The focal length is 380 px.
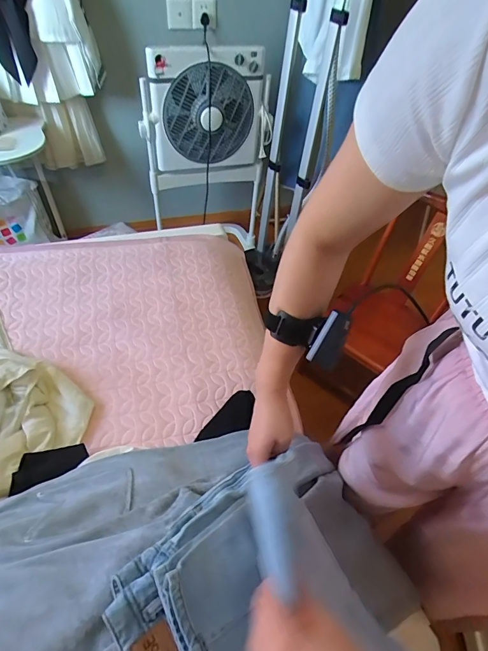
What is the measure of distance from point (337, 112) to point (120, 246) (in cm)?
73.3

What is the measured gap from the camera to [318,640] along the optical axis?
25.9 cm

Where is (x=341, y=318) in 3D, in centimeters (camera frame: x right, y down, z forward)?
(11.3, -0.9, 43.9)

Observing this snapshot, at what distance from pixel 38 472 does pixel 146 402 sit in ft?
0.74

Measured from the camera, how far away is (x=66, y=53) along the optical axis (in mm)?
1014

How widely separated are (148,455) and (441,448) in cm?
46.1

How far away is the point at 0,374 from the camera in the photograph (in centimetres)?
71.0

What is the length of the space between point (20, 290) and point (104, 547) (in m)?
0.71

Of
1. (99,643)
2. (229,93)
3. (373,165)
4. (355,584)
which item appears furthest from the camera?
(229,93)

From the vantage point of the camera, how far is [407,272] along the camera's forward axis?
1.16 m

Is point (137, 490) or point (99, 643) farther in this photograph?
point (137, 490)

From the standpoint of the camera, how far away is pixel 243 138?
1307 mm

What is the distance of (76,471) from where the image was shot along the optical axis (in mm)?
626

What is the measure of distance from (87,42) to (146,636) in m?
1.26

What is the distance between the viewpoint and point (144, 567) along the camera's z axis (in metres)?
0.42

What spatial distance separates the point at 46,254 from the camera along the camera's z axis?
1005 millimetres

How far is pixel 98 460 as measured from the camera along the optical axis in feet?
2.13

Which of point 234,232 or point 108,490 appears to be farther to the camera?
point 234,232

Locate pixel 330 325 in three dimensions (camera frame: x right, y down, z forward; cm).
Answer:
(10.1, 0.0, 44.0)

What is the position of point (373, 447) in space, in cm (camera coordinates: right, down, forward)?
(20.5, 19.4, 59.8)

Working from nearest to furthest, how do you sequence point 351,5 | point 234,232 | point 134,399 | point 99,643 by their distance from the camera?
point 99,643
point 134,399
point 351,5
point 234,232

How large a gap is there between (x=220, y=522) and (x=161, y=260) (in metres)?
0.73

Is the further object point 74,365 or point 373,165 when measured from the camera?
point 74,365
